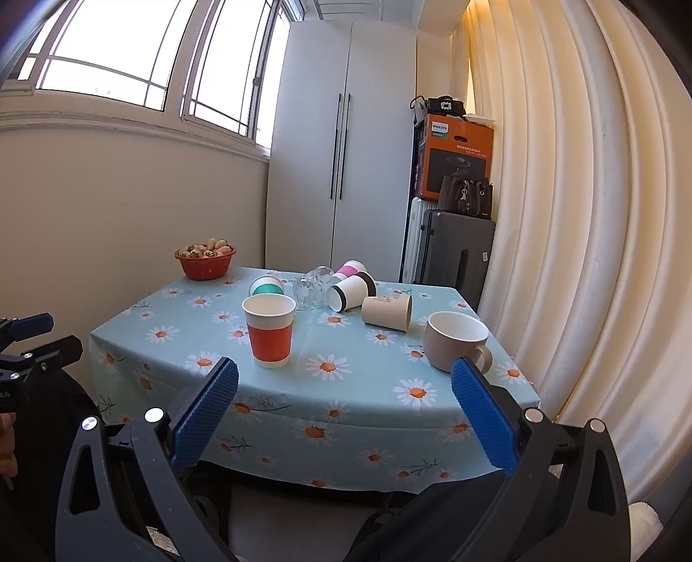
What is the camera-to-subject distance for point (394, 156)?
1.652 metres

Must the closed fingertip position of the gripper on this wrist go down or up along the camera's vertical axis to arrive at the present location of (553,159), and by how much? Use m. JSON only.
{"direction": "up", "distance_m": 0.568}

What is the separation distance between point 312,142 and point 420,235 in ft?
3.234

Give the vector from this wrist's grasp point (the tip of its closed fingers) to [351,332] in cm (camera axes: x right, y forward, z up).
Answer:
(1.5, 35.7, -4.6)

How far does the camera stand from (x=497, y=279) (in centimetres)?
124.3

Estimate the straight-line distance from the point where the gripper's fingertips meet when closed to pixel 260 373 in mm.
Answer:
262

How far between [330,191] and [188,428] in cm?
185.4

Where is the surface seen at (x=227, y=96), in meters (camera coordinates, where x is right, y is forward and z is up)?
(-0.658, 1.122, 1.093)

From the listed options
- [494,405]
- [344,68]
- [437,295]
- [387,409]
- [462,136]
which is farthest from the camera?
[344,68]

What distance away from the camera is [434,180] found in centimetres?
143.0

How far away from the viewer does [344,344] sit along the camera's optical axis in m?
0.442

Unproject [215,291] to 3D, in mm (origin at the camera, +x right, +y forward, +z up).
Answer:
(-317, 611, -10)

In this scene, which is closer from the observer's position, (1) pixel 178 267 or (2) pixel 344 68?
(1) pixel 178 267

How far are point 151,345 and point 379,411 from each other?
0.379m

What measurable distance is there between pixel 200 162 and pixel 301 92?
105.5cm

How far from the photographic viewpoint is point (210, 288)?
62.7 cm

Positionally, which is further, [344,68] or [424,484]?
[344,68]

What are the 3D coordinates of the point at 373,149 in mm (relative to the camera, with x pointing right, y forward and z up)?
(208, 1650, 953)

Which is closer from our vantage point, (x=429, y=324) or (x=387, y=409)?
(x=387, y=409)

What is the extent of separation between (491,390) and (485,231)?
4.685ft

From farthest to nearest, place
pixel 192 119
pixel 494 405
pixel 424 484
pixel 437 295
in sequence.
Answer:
1. pixel 192 119
2. pixel 437 295
3. pixel 424 484
4. pixel 494 405

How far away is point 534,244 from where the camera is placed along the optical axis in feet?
3.086

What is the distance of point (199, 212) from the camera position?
1.097 metres

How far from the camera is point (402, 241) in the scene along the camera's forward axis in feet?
6.048

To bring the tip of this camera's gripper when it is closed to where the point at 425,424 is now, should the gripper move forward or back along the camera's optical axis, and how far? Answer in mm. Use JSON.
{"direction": "forward", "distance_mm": 176}

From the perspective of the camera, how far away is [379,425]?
1.024 feet

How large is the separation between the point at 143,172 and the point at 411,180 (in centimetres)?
159.2
